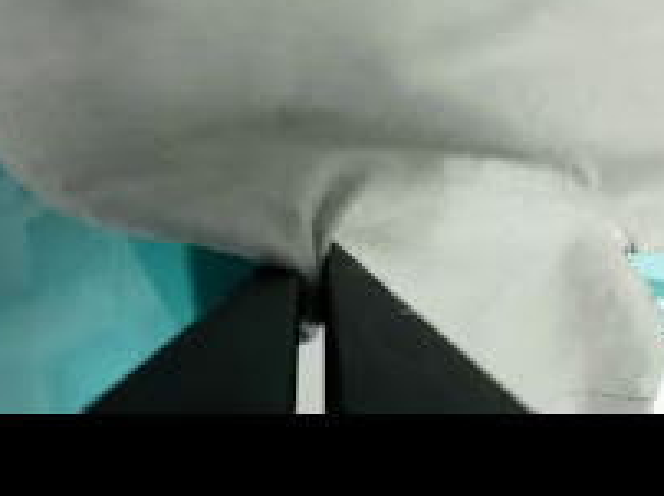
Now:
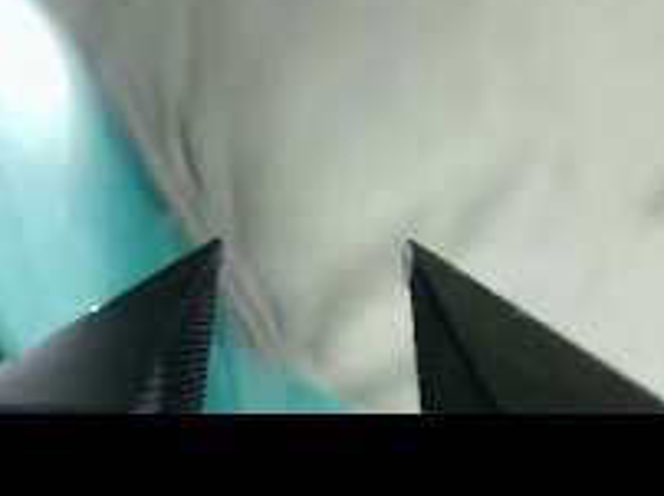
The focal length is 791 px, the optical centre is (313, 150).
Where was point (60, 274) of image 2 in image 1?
out of view
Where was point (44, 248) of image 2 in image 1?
out of view
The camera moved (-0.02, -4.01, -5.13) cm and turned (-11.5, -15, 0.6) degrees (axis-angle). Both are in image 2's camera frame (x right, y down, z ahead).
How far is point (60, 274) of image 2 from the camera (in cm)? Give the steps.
Same point in image 1: out of view, so can't triangulate
Depth: about 28.0 cm
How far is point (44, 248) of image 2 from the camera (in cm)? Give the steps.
Same point in image 1: out of view, so can't triangulate
Depth: about 27.3 cm
